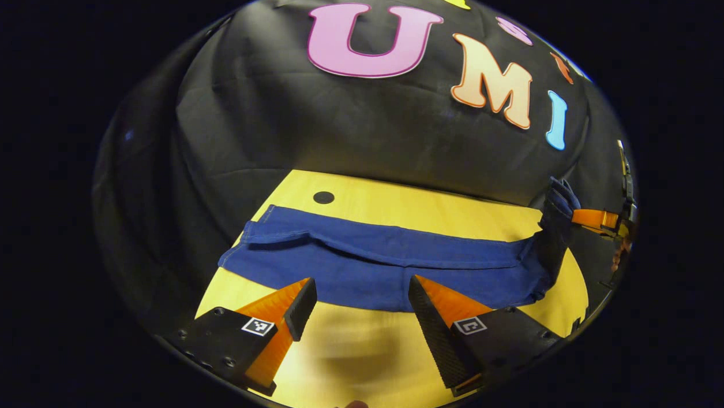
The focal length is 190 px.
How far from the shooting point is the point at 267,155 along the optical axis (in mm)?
513

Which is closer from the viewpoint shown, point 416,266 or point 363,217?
point 416,266

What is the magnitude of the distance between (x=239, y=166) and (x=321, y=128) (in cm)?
32.3

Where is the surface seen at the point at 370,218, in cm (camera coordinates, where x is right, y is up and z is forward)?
(1.9, -3.9, 43.0)

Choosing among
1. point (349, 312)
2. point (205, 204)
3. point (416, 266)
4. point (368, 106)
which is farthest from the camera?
point (205, 204)

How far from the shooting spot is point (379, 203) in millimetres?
482

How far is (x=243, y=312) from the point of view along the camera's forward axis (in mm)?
73

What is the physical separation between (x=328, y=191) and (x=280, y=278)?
30.4 centimetres

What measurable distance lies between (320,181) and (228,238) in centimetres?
51.0

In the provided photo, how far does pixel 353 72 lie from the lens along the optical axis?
1.099 feet

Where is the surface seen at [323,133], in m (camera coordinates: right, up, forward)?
(-0.103, 0.216, 0.461)

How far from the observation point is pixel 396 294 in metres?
0.265

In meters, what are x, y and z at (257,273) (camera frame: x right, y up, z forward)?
(-0.177, -0.131, 0.254)

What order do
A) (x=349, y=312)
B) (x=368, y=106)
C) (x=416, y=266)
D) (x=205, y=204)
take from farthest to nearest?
(x=205, y=204), (x=368, y=106), (x=416, y=266), (x=349, y=312)

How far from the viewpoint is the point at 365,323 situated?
21.6 centimetres

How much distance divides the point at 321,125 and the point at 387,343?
547 mm

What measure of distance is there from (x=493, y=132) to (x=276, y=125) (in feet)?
2.046

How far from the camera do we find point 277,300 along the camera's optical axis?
0.096 m

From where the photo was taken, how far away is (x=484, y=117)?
36.4 cm

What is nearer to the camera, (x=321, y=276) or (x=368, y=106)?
(x=321, y=276)

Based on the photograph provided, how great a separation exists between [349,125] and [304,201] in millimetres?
252

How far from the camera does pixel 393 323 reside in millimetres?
220

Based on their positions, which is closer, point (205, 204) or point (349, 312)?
point (349, 312)
